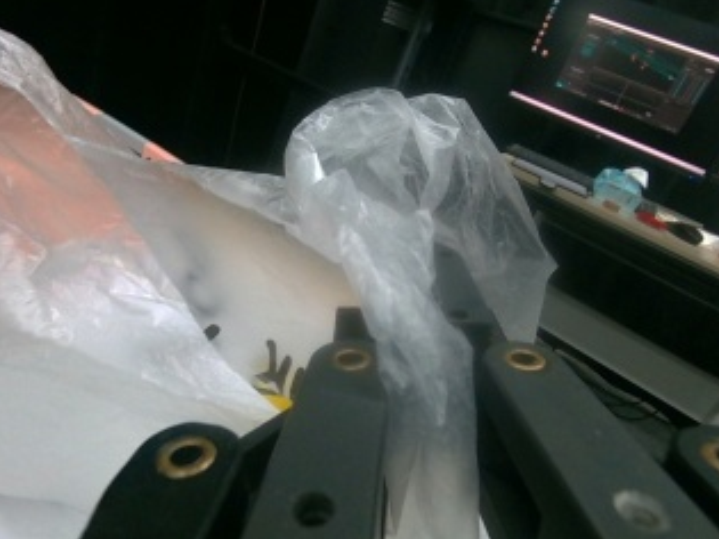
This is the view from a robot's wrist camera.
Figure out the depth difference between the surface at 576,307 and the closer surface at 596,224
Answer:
0.57 meters
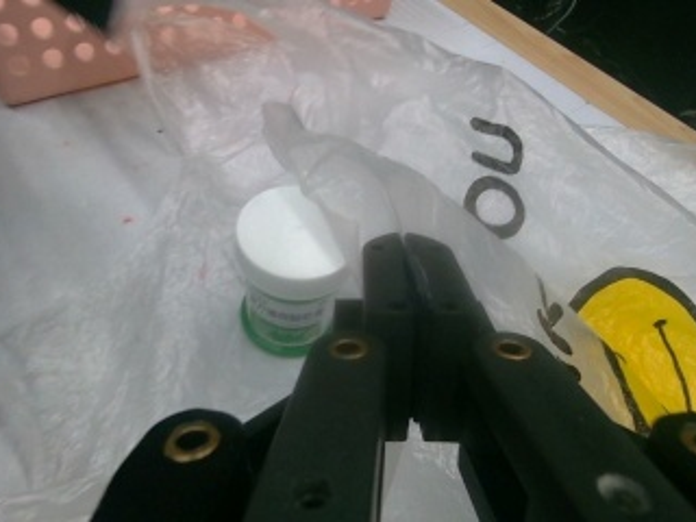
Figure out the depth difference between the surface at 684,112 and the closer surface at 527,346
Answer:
1.34 meters
